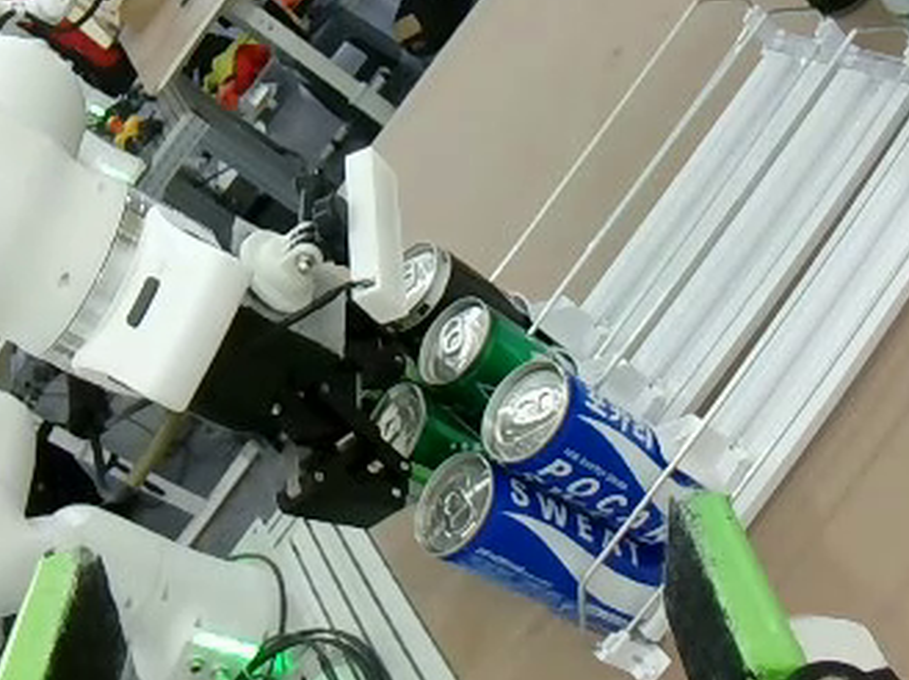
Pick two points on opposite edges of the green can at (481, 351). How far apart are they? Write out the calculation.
Physical size ≈ 5.3 cm
Opposite edges: (442, 400), (506, 321)
Size in pixels = √((506 - 442)² + (400 - 321)²) = 102 px
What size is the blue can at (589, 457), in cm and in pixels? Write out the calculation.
Physical size ≈ 8.7 cm
Opposite edges: (494, 391), (646, 497)
Size in pixels = √((646 - 494)² + (497 - 391)²) = 185 px
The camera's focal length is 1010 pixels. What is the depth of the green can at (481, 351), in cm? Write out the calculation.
Depth = focal length × physical size / size in pixels = 1010 × 5.3 / 102 = 52.5 cm
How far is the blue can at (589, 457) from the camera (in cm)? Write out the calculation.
Depth = focal length × physical size / size in pixels = 1010 × 8.7 / 185 = 47.5 cm
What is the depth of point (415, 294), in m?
0.568
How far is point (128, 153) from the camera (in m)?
2.581
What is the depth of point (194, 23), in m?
2.320
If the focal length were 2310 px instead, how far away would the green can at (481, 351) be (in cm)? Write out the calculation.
Depth = focal length × physical size / size in pixels = 2310 × 5.3 / 102 = 120.0 cm
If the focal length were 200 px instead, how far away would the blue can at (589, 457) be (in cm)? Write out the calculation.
Depth = focal length × physical size / size in pixels = 200 × 8.7 / 185 = 9.4 cm
